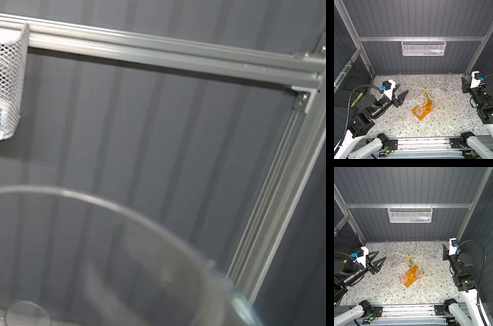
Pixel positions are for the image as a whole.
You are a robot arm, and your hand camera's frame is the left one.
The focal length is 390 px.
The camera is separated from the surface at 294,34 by 583 mm.
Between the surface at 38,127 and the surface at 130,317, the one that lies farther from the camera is the surface at 38,127.
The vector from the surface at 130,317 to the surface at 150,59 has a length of 447 mm.
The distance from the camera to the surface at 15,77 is 415 mm.
